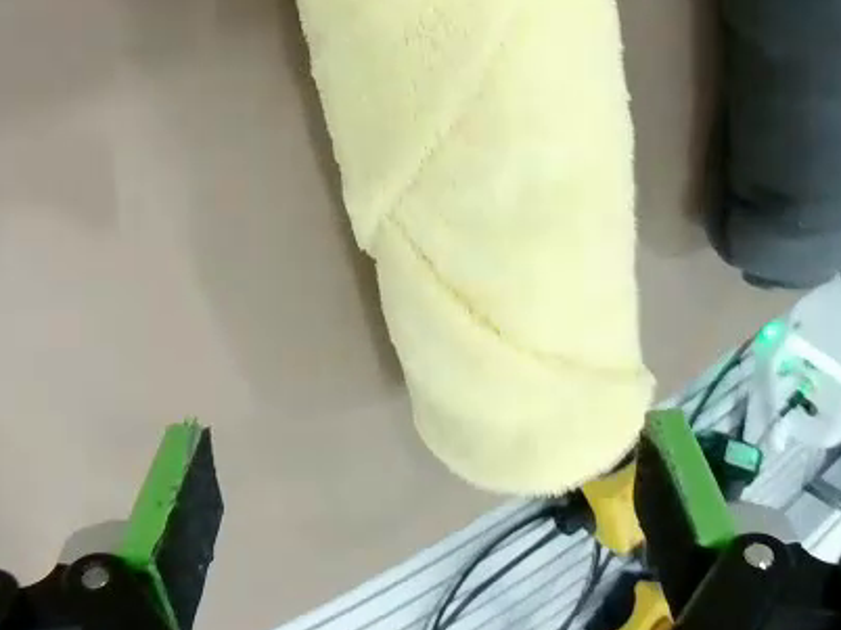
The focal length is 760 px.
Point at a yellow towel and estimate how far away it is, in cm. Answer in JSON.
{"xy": [459, 111], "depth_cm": 17.4}
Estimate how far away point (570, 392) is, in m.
0.208
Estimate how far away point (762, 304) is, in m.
0.390
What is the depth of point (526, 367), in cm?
20.1
